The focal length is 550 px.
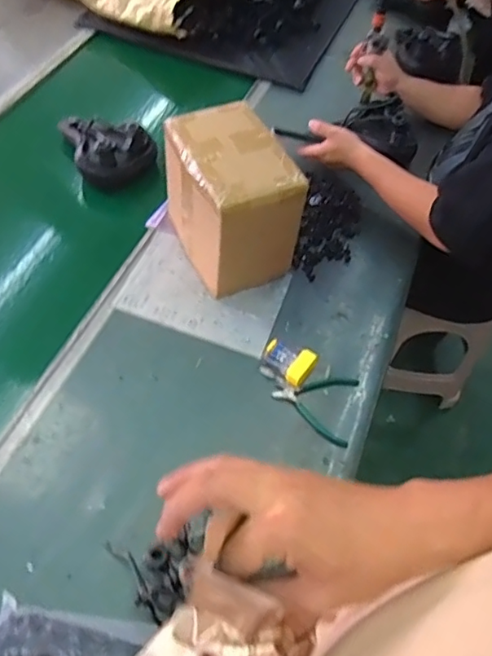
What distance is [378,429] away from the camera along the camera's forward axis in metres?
1.672

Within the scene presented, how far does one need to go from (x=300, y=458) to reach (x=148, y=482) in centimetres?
24.2

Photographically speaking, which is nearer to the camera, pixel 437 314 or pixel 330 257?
pixel 330 257

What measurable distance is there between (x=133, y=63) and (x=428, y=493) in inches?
58.63

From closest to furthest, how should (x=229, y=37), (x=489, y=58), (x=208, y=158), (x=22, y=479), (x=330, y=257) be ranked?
(x=22, y=479) < (x=208, y=158) < (x=330, y=257) < (x=229, y=37) < (x=489, y=58)

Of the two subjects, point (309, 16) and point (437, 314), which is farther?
point (309, 16)

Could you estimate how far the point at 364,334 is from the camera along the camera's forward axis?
3.389ft

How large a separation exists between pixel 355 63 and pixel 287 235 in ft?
2.025

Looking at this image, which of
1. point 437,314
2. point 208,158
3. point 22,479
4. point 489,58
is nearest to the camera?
point 22,479

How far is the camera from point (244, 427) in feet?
3.045

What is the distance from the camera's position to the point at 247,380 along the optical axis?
0.966 metres

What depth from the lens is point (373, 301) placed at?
3.540ft

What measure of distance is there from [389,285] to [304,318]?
20.2 cm

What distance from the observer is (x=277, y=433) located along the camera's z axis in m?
0.929

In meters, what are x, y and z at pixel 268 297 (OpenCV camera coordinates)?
(0.044, -0.061, 1.080)

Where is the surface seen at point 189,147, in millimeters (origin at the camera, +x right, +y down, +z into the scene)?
(-97, -309, 931)

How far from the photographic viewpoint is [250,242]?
94.6cm

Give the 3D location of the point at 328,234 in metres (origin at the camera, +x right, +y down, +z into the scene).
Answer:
(0.175, -0.198, 1.163)

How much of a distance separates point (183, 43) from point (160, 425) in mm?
1104

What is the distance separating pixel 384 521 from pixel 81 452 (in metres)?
0.615

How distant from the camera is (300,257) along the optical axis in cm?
112.0

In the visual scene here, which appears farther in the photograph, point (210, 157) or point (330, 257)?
point (330, 257)

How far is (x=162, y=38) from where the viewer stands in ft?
4.879
